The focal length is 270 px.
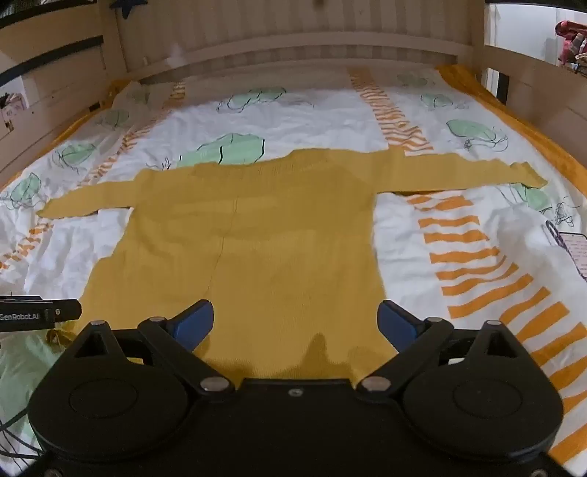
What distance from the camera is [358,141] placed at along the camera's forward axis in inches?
20.35

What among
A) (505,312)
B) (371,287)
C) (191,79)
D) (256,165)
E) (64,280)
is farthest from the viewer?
(191,79)

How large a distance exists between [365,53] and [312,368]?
1290 millimetres

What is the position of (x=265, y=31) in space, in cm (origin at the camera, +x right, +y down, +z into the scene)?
(-14.7, -97.6, 99.1)

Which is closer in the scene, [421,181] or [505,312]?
[505,312]

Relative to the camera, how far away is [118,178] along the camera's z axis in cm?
55.4

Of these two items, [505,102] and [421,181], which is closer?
[421,181]

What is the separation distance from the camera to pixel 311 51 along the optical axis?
3.422 feet

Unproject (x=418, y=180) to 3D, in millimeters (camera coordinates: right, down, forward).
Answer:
(190, -95, 393)

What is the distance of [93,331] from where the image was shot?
0.228ft

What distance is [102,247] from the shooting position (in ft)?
1.20

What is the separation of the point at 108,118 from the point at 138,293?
94.9 centimetres

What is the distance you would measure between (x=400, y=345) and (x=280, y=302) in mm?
167

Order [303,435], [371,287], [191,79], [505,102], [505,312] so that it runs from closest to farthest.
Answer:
[303,435]
[505,312]
[371,287]
[505,102]
[191,79]

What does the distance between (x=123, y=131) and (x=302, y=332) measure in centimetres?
98.8

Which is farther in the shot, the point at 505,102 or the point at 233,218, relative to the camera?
the point at 505,102

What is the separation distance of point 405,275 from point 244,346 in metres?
0.17

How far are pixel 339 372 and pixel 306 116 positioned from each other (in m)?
0.63

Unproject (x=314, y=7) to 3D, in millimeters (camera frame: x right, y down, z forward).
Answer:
(79, -1047, 889)

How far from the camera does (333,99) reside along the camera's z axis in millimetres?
756

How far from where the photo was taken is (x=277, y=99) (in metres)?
0.82

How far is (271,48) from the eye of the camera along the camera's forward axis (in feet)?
3.43

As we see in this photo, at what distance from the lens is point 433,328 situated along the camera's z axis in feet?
0.27
